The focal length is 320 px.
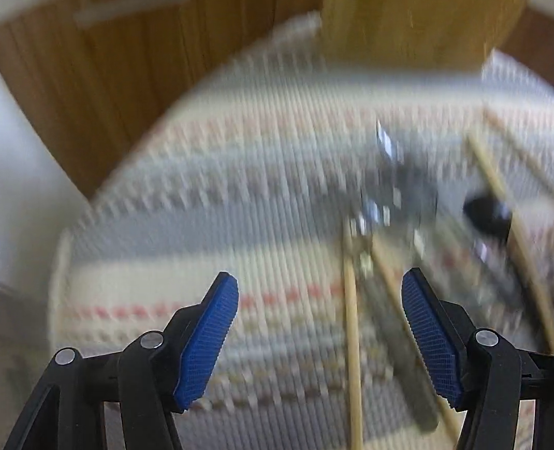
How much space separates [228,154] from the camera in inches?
8.39

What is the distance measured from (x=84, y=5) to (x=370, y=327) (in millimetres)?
417

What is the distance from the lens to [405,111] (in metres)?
0.235

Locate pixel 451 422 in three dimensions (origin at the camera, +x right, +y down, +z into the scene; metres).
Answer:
(0.099, 0.123, 0.144)

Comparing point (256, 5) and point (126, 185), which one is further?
point (256, 5)

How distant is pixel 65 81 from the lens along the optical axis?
0.335 metres

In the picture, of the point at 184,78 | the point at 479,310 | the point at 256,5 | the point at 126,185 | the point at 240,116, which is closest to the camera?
the point at 479,310

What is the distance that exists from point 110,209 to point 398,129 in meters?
0.220

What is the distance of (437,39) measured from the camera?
8.64 inches

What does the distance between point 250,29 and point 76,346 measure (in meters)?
0.380

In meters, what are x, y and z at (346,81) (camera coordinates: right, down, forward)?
(0.057, -0.122, 0.245)

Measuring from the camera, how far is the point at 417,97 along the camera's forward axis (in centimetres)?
24.2

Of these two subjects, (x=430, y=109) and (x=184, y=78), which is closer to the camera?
(x=430, y=109)

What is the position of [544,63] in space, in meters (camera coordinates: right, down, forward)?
(0.596, -0.359, 0.458)

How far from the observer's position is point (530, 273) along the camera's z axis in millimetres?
179

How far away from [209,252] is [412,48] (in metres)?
0.238

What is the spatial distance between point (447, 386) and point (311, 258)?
0.407ft

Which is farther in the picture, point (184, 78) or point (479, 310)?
point (184, 78)

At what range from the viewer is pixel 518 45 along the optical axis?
0.416 meters

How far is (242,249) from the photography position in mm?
188

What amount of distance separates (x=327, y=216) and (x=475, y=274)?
10.8cm

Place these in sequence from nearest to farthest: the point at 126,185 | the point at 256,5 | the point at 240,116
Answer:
the point at 126,185
the point at 240,116
the point at 256,5

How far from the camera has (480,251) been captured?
18.8cm
